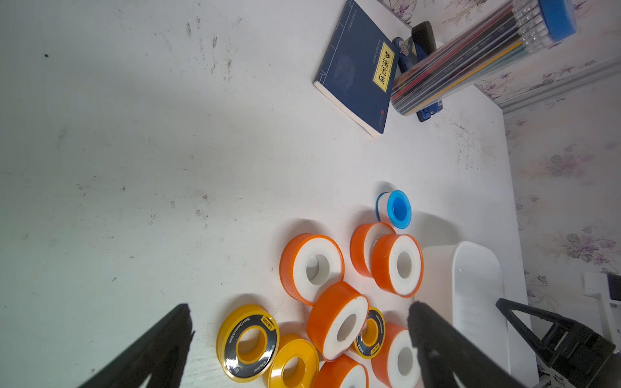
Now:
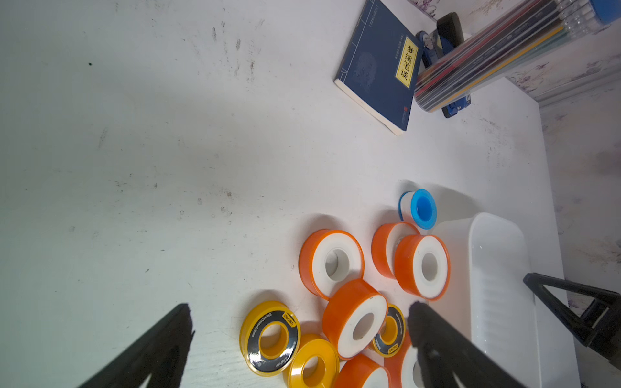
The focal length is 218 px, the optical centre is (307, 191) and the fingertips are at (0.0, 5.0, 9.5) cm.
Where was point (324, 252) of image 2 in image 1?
[305, 256]
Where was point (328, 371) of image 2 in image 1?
[308, 370]
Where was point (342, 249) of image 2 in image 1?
[323, 253]
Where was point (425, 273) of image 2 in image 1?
[400, 271]
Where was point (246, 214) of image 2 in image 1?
[223, 217]
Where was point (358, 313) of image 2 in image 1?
[342, 314]
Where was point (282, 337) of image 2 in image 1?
[260, 341]
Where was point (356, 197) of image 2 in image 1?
[335, 199]
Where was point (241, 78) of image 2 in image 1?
[218, 76]
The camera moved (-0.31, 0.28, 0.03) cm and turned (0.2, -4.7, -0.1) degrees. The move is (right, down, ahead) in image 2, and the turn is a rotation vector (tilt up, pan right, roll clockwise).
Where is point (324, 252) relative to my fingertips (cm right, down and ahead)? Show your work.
Same point in image 1: (305, 256)
Lens distortion: small
Without the rotation = (305, 256) rotated by (-0.2, 4.7, 0.1) degrees = (323, 257)
Shift in y = 257 - 252 = 5 px, too small to triangulate
Depth by eye ≈ 23.1 cm
Right of the camera ≈ 1.8 cm
Down from the camera ≈ 6.1 cm
Offset = (right, down, depth) - fingertips = (1.8, 6.1, 23.1) - (0.0, 5.0, 9.5) = (1.8, 1.1, 13.6) cm
If I closed now, would that point be between the fingertips? no
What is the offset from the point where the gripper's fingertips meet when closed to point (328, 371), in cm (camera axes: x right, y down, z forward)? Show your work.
Same point in image 1: (308, 370)
Lens distortion: small
Without the rotation = (308, 370) rotated by (-0.2, 4.7, 0.1) degrees = (326, 372)
Shift in x = 326 - 328 = -2 px, too small to triangulate
Depth by eye ≈ 22.1 cm
Right of the camera ≈ 2.1 cm
Down from the camera ≈ 17.1 cm
Offset = (right, down, depth) - fingertips = (2.1, 17.1, 22.1) - (0.0, 5.0, 9.5) = (2.1, 12.1, 12.6) cm
If I closed now, would that point be between the fingertips? no
